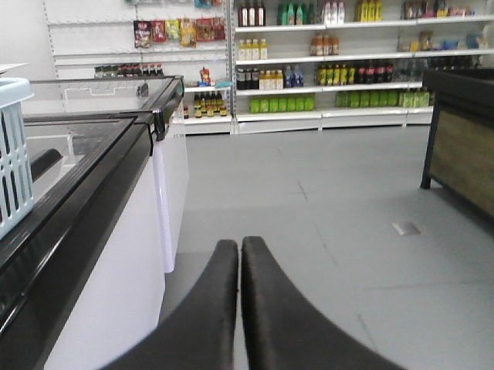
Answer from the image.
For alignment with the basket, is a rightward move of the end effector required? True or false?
False
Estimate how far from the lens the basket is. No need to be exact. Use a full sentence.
The camera sees the basket at a depth of 42 centimeters.
